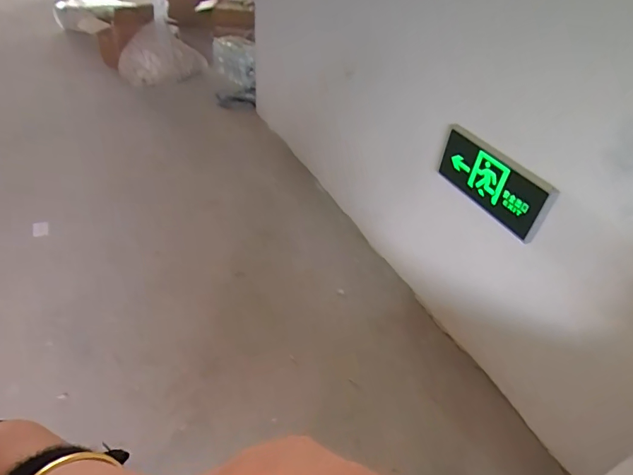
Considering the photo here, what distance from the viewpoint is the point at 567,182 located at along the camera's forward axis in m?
0.83

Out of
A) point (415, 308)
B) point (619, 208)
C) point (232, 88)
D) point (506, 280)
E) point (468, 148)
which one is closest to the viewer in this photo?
point (619, 208)

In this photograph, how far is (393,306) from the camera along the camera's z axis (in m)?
1.40

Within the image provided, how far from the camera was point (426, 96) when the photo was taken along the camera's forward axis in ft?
4.83

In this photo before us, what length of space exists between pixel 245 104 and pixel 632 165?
2.16m

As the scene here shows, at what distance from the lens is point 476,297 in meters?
1.31

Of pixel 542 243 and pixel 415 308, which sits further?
pixel 415 308

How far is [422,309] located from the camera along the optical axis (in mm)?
1370

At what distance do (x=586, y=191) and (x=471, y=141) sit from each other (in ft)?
0.92

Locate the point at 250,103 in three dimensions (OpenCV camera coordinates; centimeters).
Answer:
(-39.7, -80.4, 246.8)

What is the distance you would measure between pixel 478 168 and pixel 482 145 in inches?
2.20

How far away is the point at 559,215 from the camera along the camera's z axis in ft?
2.91

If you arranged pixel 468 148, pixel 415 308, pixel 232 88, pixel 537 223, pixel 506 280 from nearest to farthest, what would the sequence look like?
pixel 537 223, pixel 468 148, pixel 506 280, pixel 415 308, pixel 232 88

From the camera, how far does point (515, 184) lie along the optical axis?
0.93m

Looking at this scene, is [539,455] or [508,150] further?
[539,455]

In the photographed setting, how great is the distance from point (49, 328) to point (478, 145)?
1936 millimetres

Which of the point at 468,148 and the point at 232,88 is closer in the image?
the point at 468,148

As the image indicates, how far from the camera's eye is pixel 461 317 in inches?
53.35

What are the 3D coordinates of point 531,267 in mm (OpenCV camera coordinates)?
(554, 77, 1059)

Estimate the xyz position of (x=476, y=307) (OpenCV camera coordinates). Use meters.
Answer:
(0.511, 0.224, 1.311)

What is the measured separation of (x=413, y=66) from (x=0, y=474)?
141.6 cm

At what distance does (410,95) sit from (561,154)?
74.0cm

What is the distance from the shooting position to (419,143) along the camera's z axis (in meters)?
1.69
